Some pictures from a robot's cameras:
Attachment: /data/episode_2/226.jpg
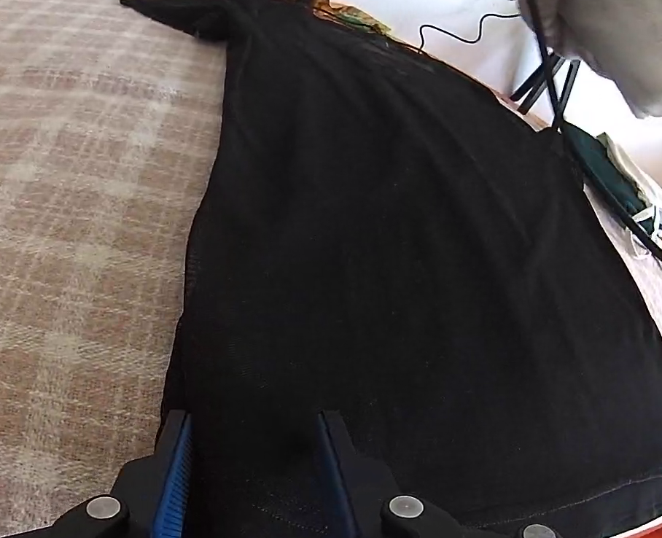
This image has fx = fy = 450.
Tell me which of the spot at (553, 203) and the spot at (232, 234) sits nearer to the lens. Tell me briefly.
Closer: the spot at (232, 234)

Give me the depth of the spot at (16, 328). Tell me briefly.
Around 4.6 inches.

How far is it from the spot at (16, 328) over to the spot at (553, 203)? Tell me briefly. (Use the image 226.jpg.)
Best guess: 15.3 inches.

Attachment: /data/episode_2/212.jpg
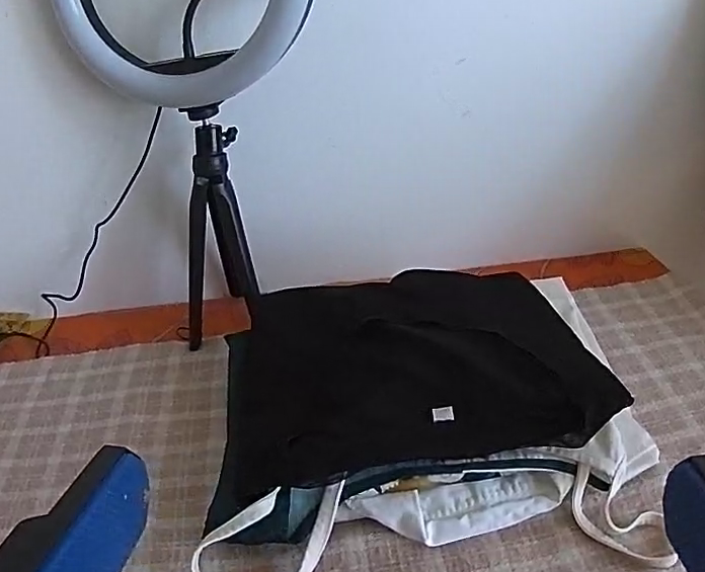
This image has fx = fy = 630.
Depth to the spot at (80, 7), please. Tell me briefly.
It's 18.5 inches away.

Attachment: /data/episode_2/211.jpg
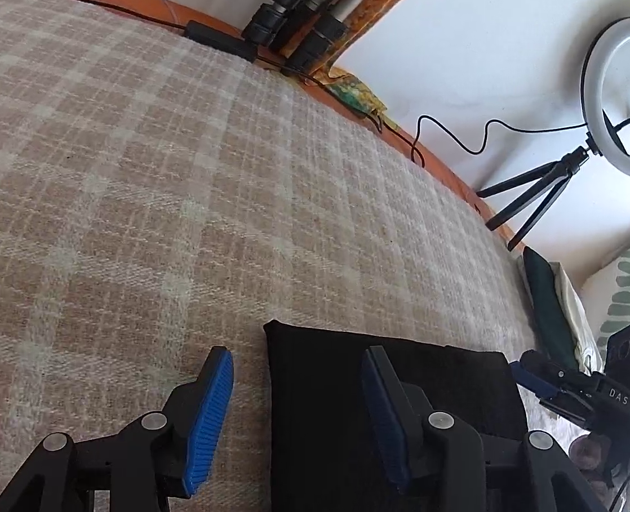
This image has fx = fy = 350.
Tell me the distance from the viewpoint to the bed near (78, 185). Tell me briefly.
The depth is 4.7 inches.

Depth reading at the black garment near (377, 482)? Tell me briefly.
It's roughly 5.0 inches from the lens.

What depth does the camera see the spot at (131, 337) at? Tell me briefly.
Close to 4.2 inches.

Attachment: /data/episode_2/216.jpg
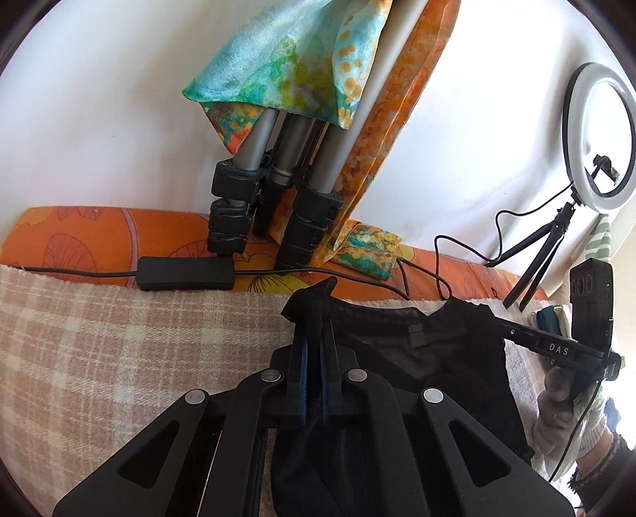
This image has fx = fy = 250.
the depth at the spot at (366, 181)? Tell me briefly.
Roughly 5.8 inches.

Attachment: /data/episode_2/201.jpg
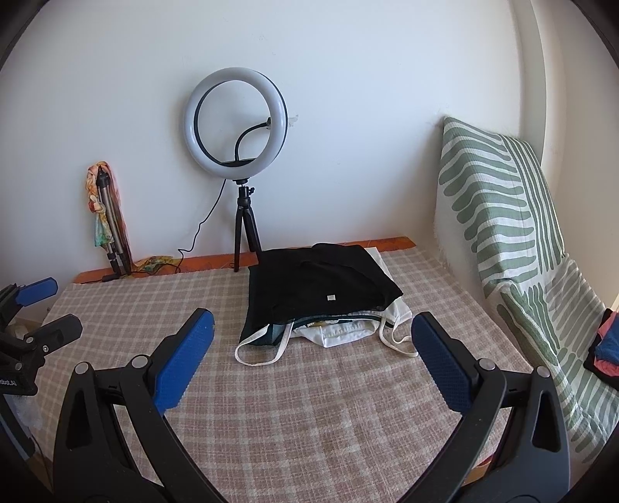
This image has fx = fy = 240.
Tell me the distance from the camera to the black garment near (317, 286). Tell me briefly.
The black garment near (317, 286) sits about 16.2 inches away.

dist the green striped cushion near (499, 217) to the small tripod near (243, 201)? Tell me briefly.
I'd say 25.6 inches.

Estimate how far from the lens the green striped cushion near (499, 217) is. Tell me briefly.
I'd say 19.0 inches.

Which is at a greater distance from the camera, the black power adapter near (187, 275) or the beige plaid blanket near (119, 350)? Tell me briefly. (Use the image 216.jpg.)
The black power adapter, by depth.

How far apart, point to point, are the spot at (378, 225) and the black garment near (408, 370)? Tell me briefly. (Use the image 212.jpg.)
About 10.5 inches apart.

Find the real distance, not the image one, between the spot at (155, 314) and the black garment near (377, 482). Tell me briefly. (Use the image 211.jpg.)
Around 4.6 inches, point to point.

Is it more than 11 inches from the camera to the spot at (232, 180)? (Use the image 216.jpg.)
No

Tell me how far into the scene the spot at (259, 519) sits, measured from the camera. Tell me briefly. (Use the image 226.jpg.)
That's 4.1 inches.

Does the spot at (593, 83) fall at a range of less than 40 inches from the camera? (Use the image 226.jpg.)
Yes

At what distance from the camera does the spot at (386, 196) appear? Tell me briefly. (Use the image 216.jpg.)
Somewhere near 8.8 inches.

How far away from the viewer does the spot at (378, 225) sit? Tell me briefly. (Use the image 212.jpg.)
Around 25.8 inches.

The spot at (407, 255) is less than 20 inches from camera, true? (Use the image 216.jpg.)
Yes

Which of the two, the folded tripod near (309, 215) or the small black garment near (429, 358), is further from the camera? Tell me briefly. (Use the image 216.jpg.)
The small black garment is further away.

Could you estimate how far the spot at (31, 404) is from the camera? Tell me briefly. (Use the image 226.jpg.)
Looks like 4.1 inches.

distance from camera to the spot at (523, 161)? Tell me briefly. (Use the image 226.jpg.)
I'd say 15.6 inches.

